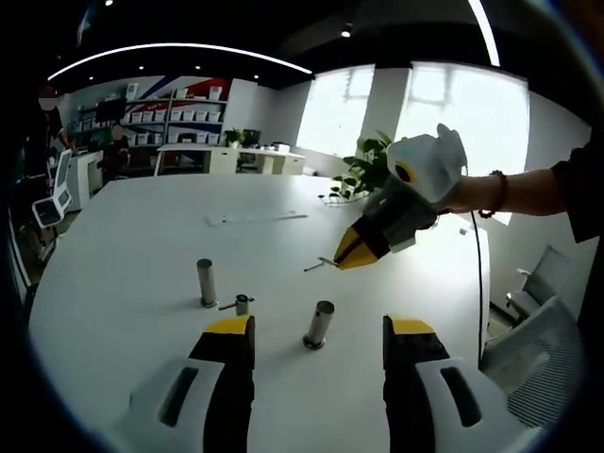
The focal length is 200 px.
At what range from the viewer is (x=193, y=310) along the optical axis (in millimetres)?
208

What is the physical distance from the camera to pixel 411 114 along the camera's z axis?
2.221 metres

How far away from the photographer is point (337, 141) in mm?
3409

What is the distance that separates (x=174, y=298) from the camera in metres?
0.212

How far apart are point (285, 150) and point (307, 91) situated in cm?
168.2

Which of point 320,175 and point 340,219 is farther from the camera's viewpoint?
point 320,175

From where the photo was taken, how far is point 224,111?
4.000m

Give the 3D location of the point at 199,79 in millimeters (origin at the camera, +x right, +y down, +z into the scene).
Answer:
(-2841, -3730, 3303)

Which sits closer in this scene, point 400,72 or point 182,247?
point 182,247

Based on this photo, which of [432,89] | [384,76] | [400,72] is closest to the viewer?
[432,89]

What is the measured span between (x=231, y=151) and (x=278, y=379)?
2942 mm

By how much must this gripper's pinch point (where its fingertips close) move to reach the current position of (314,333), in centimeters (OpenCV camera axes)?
(-0.3, 5.6, 8.5)

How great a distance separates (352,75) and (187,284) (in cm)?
412.5

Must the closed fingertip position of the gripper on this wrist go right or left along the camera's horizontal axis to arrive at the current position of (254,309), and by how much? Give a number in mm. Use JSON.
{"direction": "left", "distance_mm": 83}

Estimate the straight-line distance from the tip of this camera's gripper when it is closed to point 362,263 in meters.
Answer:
0.120

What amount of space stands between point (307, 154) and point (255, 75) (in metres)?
2.920

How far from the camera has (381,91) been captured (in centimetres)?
241.5

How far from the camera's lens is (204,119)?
376.6 centimetres

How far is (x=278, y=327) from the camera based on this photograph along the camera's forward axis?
0.740 ft

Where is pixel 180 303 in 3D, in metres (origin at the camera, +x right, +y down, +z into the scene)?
(-0.177, 0.098, 0.210)

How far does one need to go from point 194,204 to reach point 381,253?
53.0 centimetres

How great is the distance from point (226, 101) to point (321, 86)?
2367 mm

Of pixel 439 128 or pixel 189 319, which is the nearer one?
pixel 439 128

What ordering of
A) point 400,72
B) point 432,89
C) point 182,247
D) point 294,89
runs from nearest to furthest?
1. point 182,247
2. point 432,89
3. point 400,72
4. point 294,89

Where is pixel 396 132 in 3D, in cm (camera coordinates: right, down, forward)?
(115.9, -135.9, 239.6)

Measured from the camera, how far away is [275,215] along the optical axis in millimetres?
558

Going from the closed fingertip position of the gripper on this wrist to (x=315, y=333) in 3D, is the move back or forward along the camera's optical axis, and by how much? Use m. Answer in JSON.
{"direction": "forward", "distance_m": 0.085}
